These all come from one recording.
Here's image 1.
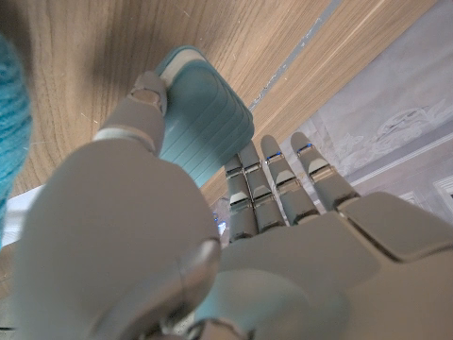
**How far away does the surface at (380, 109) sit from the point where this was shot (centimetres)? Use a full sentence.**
The distance between the camera and the surface at (380, 109) comes out to 44 centimeters.

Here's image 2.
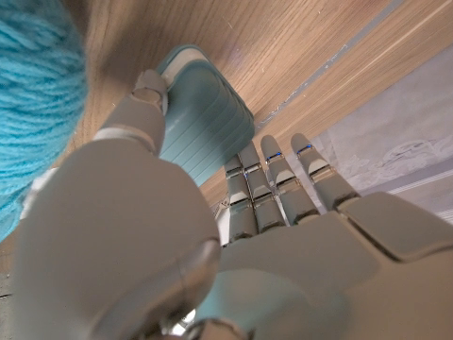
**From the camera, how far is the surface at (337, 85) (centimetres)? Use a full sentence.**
Looking through the camera, the surface at (337, 85) is about 37 centimeters away.

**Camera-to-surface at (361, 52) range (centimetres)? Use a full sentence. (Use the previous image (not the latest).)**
The surface at (361, 52) appears at a camera distance of 39 centimeters.

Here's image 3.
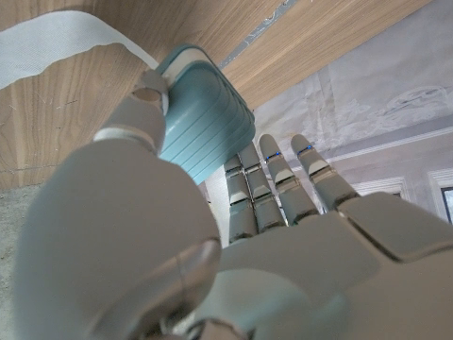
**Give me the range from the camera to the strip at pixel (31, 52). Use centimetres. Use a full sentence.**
Along the camera's viewing axis, the strip at pixel (31, 52) is 25 centimeters out.

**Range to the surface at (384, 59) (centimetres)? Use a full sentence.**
The image puts the surface at (384, 59) at a depth of 40 centimeters.

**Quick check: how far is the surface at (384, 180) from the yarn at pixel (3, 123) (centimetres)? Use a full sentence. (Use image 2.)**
The actual distance between the surface at (384, 180) and the yarn at pixel (3, 123) is close to 59 centimeters.

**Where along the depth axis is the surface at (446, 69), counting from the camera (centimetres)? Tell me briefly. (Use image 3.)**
The surface at (446, 69) is at a depth of 34 centimeters.

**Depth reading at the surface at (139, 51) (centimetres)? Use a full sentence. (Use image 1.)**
Looking through the camera, the surface at (139, 51) is about 21 centimeters away.

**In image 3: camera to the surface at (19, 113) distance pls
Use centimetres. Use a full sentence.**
From the lens, the surface at (19, 113) is about 35 centimeters away.

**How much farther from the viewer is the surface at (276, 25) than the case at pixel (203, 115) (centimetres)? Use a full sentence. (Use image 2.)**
The additional distance from the camera to the surface at (276, 25), beyond the case at pixel (203, 115), is 10 centimeters.

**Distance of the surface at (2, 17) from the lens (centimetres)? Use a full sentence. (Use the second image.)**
The image puts the surface at (2, 17) at a depth of 9 centimeters.

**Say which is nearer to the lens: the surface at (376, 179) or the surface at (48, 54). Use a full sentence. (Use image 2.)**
Of the surface at (376, 179) and the surface at (48, 54), the one in front from the camera's view is the surface at (48, 54).

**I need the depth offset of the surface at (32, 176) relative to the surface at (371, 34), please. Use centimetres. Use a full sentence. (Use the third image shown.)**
Measured from the camera, the surface at (32, 176) sits behind the surface at (371, 34) by 27 centimeters.

